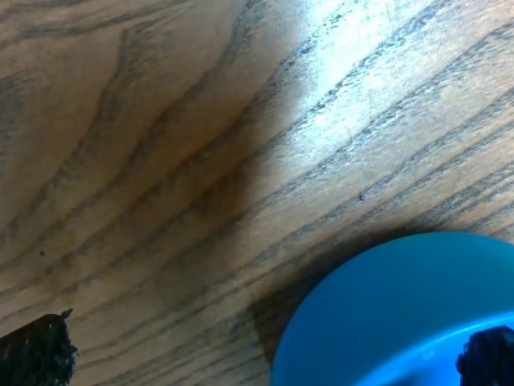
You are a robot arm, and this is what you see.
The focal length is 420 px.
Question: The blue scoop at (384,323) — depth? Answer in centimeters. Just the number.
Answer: 7.9

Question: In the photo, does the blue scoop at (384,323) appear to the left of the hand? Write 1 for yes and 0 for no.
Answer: 0

